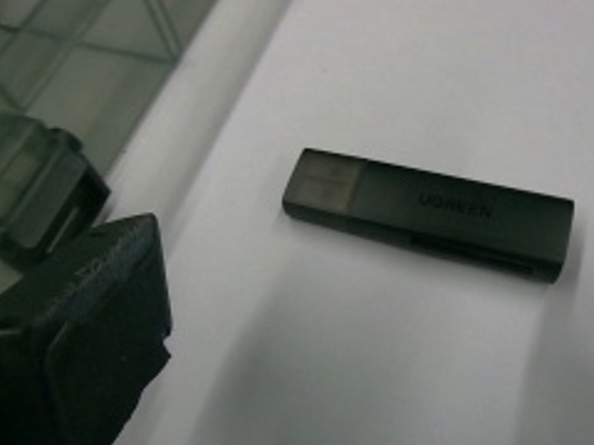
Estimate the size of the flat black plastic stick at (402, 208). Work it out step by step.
Actual size: about 6.2 cm
Edge pixels: (285, 185), (569, 242)
Size in the image = sqrt((569 - 285)^2 + (242 - 185)^2) = 290 px
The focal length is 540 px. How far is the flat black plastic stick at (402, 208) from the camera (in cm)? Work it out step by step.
Distance from the camera = focal length * actual size / size in the image = 540 * 6.2 / 290 = 11.5 cm
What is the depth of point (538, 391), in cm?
10.4
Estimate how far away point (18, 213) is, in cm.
10.0
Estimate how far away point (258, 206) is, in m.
0.128
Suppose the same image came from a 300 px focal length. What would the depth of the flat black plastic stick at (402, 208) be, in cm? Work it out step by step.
Distance from the camera = focal length * actual size / size in the image = 300 * 6.2 / 290 = 6.4 cm
